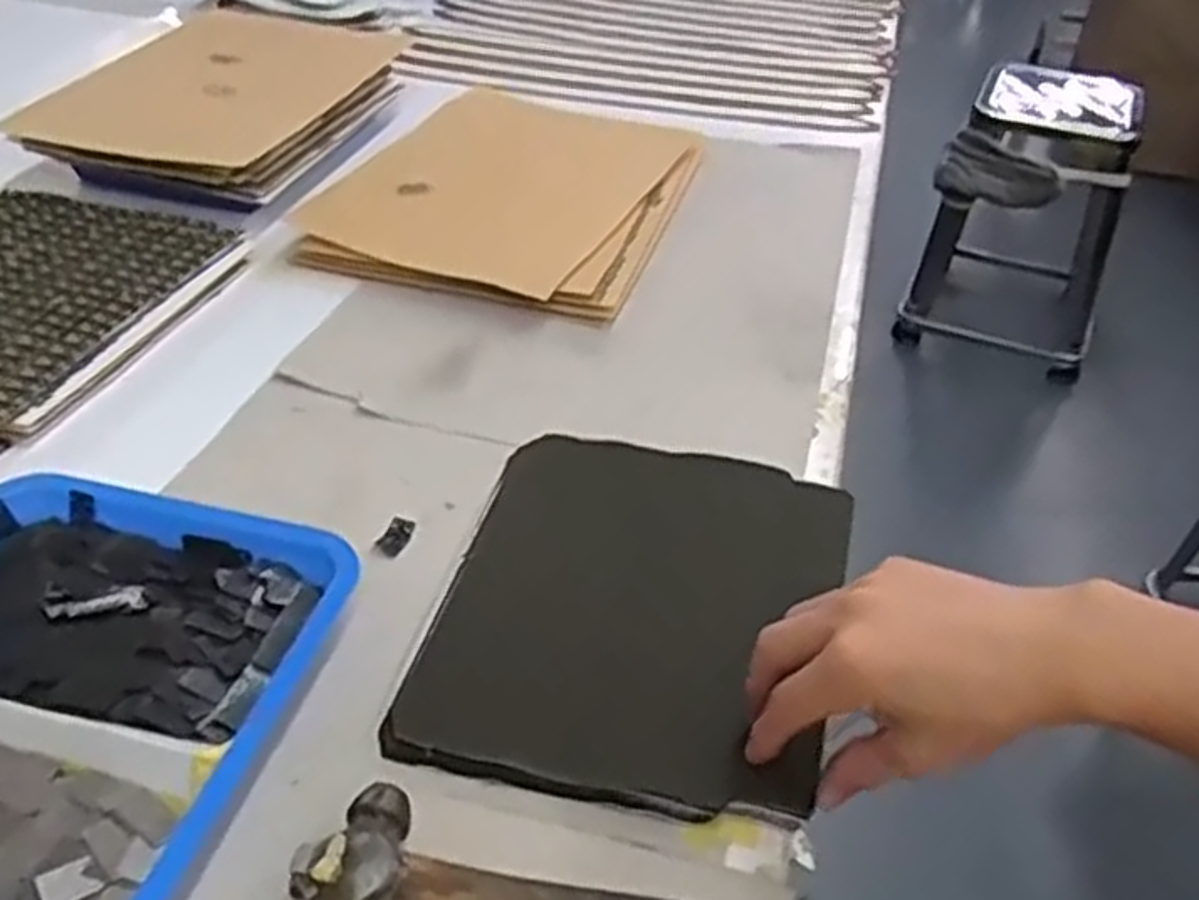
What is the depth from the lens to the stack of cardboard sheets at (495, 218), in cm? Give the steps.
Opposite edges: (300, 205), (644, 266)
Physical span across the view ≈ 30.6 cm
Span in pixels = √((644 − 300)² + (266 − 205)²) = 349 px
Focal length ≈ 1110 px
Distance from the camera = focal length × physical span ÷ span in pixels = 1110 × 30.6 ÷ 349 = 97.3 cm
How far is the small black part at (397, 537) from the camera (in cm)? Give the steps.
Opposite edges: (409, 519), (382, 555)
Physical span across the view ≈ 2.6 cm
Span in pixels = √((409 − 382)² + (555 − 519)²) = 45 px
Distance from the camera = focal length × physical span ÷ span in pixels = 1110 × 2.6 ÷ 45 = 64.1 cm
